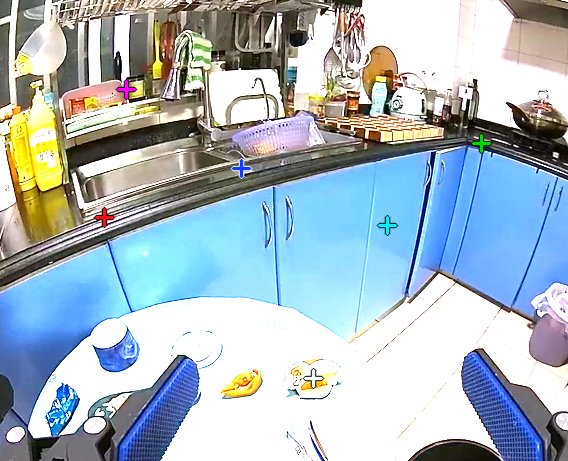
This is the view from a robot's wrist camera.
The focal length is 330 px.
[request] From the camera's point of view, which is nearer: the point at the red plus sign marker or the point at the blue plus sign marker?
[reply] point at the red plus sign marker
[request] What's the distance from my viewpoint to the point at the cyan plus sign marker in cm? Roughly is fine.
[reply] 110
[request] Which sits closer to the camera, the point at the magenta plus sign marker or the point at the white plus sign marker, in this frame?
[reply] point at the white plus sign marker
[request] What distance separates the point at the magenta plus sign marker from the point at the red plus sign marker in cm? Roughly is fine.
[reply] 60
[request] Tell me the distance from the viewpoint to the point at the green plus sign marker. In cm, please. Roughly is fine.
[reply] 125
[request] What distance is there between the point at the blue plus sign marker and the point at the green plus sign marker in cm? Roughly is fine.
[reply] 114
